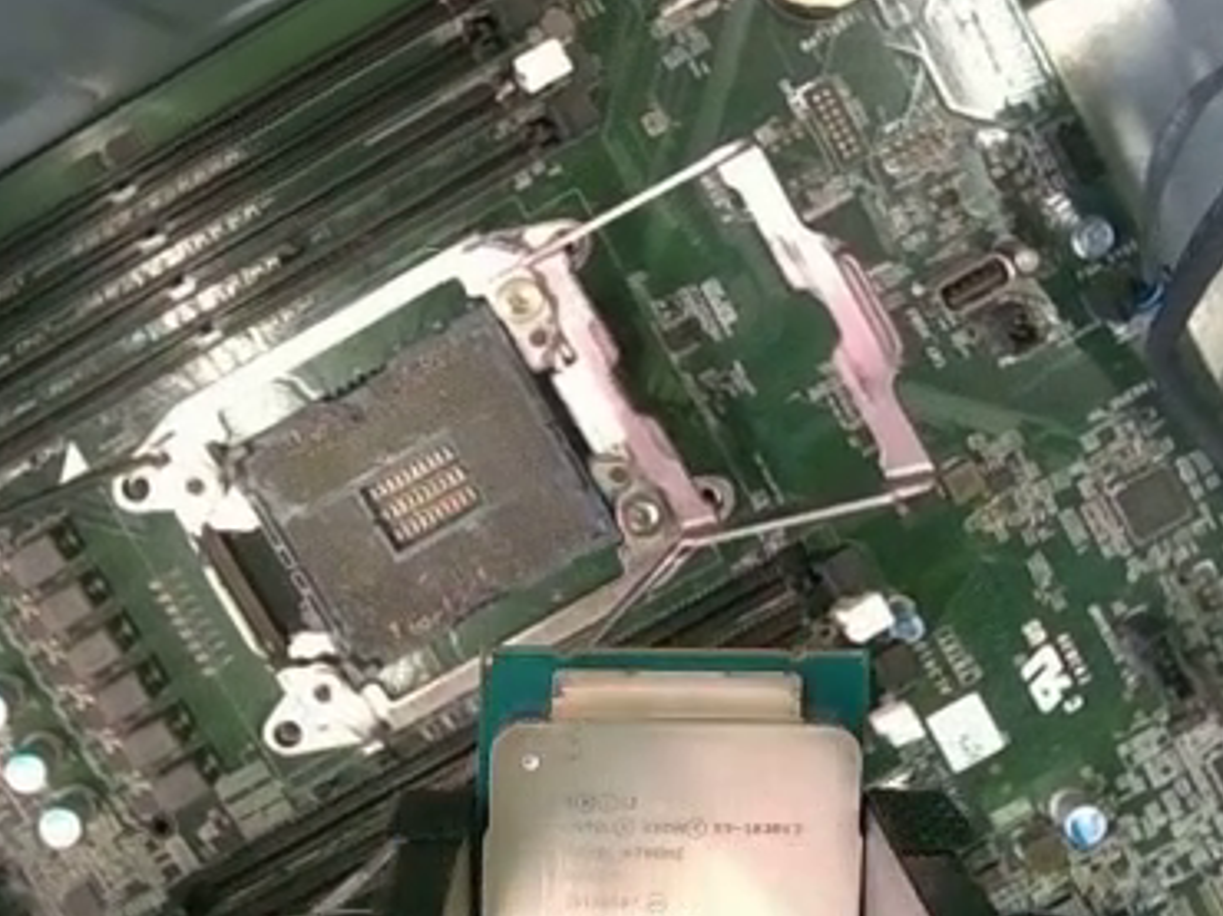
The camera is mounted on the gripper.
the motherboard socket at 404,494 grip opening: 58 millimetres.
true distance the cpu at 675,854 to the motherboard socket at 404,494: 120 millimetres.
